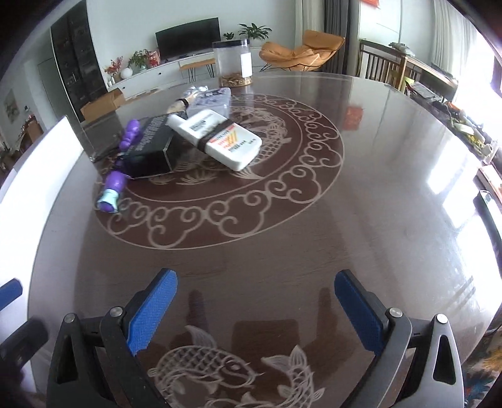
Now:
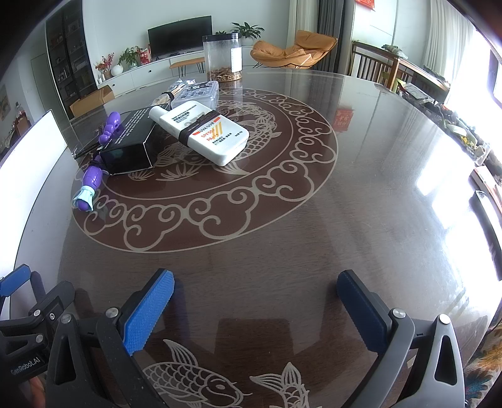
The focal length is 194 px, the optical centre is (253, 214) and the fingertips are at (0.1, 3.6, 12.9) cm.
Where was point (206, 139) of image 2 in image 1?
[223, 147]
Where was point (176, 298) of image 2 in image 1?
[196, 289]
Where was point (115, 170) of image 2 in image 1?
[137, 175]
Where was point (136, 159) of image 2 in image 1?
[157, 165]
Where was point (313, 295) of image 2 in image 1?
[319, 285]
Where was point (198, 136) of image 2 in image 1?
[215, 144]
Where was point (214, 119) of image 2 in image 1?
[228, 127]
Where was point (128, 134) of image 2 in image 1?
[148, 141]
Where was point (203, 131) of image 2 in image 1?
[219, 139]
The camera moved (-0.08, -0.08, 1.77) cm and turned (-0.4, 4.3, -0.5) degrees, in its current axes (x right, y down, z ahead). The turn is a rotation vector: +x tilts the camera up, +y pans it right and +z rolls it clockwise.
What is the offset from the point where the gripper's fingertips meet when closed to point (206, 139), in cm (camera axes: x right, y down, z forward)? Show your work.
In image 1: (223, 147)
Lens distortion: small
Corrected for the turn = (223, 147) rotated by (0.4, -4.3, 0.5) degrees = (208, 144)
Shift in y = 144 - 139 = 5 px, too small to triangulate
Depth by eye ≈ 17.4 cm
Right of the camera ≈ -4.6 cm
Down from the camera ≈ -7.3 cm
Offset = (right, down, depth) - fingertips = (-4.6, -7.3, 17.4) - (0.1, 3.6, 12.9) = (-4.7, -10.9, 4.5) cm
Between the fingers? no
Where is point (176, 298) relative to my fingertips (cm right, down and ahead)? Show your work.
In image 1: (196, 289)
Lens distortion: too large to triangulate
Depth by eye ≈ 11.3 cm
Right of the camera ≈ -5.1 cm
Down from the camera ≈ 5.6 cm
Offset = (right, down, depth) - fingertips = (-5.1, 5.6, 11.3) - (0.1, 3.6, 12.9) = (-5.2, 2.0, -1.6) cm
Between the fingers? no
